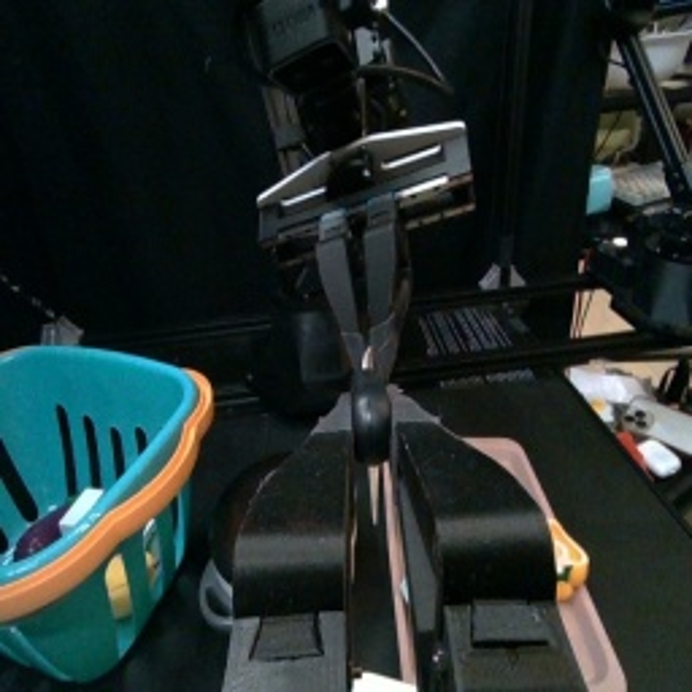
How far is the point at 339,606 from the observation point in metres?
0.07

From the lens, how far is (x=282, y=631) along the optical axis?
0.225ft

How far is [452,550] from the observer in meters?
0.07

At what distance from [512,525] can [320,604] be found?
3.4 centimetres

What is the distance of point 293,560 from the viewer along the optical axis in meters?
0.07

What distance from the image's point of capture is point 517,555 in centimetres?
7.2

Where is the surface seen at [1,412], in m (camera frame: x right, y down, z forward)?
(-0.300, 0.041, 0.364)

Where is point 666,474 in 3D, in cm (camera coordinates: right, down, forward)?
(44.2, 13.0, 58.1)

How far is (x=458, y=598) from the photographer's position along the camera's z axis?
0.233ft

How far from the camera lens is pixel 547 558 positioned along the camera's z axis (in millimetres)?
72

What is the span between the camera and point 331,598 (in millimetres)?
69

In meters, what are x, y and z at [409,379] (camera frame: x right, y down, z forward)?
(0.078, 0.029, 0.530)

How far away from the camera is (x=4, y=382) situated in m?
0.36
